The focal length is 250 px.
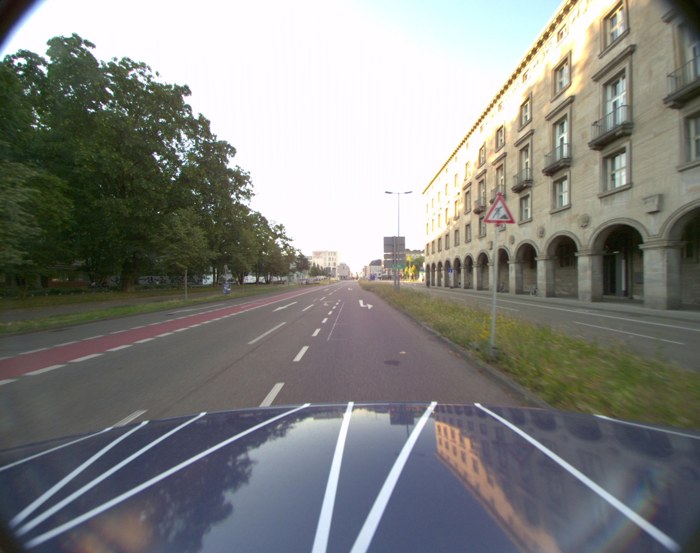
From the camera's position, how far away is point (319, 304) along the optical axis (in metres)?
15.8

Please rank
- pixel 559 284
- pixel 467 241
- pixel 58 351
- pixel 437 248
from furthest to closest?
pixel 437 248
pixel 467 241
pixel 559 284
pixel 58 351

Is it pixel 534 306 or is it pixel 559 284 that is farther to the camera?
pixel 559 284

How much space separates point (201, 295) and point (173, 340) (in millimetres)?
19709

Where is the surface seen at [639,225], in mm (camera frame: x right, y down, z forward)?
(14907, -2772, 12721)

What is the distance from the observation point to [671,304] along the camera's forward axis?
38.3 ft

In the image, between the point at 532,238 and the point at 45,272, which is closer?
the point at 45,272

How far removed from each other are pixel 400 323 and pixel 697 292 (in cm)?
1725

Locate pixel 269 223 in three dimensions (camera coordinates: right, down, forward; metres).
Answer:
(-18.69, -12.69, 56.07)

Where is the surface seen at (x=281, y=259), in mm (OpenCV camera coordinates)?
(-10442, -2961, 36754)

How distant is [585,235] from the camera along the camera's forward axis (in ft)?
51.6

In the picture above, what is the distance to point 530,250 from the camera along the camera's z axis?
25532mm

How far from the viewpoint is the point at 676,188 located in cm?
1122

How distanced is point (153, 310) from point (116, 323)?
3.35 m

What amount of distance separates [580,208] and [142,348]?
23.5 meters

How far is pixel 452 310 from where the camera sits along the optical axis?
10.0m

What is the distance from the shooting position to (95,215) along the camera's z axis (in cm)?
1894

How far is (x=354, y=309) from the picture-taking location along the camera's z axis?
12.9m

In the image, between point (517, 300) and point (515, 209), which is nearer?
point (517, 300)

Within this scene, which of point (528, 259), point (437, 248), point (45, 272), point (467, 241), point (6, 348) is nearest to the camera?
point (6, 348)

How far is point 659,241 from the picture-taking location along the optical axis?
11859 millimetres

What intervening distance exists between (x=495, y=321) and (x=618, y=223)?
41.1ft

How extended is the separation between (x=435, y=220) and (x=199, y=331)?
44635mm
